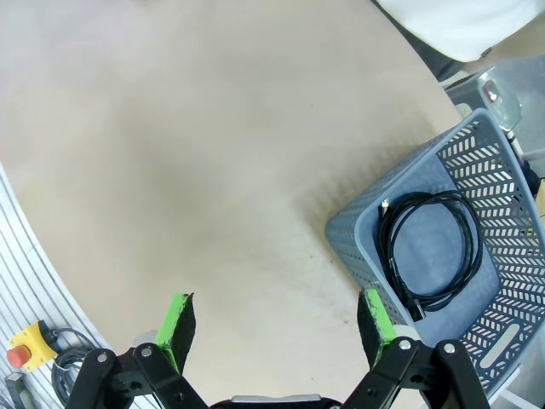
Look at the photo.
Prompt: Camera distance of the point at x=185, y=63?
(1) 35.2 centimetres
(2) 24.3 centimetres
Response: 1

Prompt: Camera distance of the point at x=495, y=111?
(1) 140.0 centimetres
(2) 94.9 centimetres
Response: 2

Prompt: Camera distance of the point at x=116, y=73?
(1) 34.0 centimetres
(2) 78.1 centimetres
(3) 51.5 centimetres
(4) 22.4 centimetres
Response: 1

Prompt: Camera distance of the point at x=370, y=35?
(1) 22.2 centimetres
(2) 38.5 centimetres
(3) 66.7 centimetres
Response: 2

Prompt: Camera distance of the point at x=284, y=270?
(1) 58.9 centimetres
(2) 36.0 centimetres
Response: 2

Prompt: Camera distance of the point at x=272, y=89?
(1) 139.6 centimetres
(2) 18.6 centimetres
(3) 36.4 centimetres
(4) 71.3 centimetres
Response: 3

